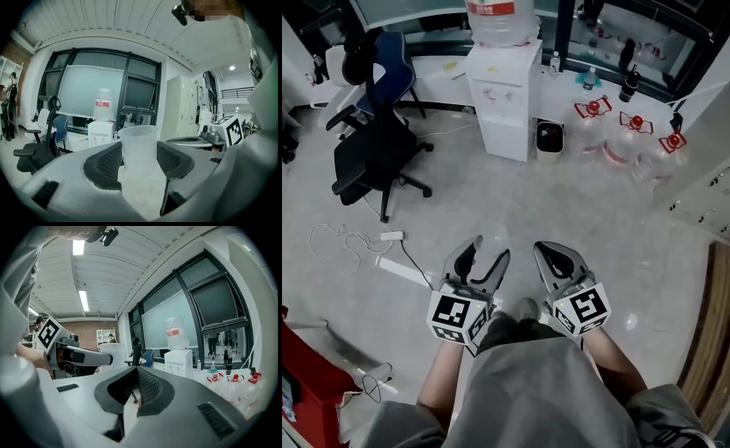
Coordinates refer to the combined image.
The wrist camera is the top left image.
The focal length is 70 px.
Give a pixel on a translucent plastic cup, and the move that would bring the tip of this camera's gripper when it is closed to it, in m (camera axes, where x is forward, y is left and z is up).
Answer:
(138, 147), offset (-0.031, 0.008, 0.005)

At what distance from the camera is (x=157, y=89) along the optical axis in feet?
5.388

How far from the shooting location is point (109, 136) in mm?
762

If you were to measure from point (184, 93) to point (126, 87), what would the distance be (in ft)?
3.987

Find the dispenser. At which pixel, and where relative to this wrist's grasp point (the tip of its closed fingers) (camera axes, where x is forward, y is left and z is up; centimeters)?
[100,132], offset (61.3, 47.4, -21.9)

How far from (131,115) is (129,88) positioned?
2.303ft

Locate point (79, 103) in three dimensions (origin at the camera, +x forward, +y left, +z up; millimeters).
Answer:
(1211, 1362, 163)

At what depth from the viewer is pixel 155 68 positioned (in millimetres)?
1799

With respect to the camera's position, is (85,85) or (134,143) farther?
(85,85)

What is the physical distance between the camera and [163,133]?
4.297 ft

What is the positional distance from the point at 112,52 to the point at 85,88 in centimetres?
119.9

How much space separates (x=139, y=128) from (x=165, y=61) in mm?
2084

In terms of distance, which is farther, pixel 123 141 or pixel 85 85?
pixel 85 85

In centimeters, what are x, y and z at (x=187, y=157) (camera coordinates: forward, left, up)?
(4.3, -4.3, -4.2)

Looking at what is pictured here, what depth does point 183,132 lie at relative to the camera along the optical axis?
1036 mm

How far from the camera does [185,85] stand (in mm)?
1030

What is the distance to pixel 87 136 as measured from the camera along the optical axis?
1144 millimetres

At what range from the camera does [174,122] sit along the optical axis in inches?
41.79
